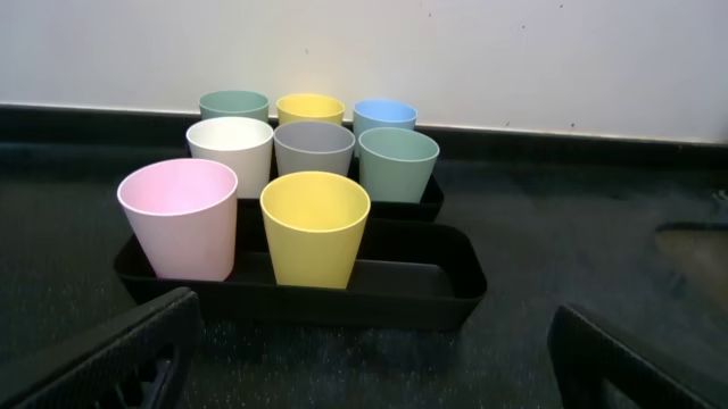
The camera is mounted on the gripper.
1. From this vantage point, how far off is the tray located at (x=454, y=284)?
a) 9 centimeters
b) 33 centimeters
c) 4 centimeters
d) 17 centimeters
b) 33 centimeters
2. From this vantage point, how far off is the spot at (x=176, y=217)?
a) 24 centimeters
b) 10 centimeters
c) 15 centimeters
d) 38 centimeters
a) 24 centimeters
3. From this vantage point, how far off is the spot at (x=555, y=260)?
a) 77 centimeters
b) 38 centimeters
b) 38 centimeters
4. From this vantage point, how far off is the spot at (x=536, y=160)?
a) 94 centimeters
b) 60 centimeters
b) 60 centimeters
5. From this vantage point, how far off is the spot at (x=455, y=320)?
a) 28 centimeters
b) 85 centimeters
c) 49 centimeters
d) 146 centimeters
a) 28 centimeters
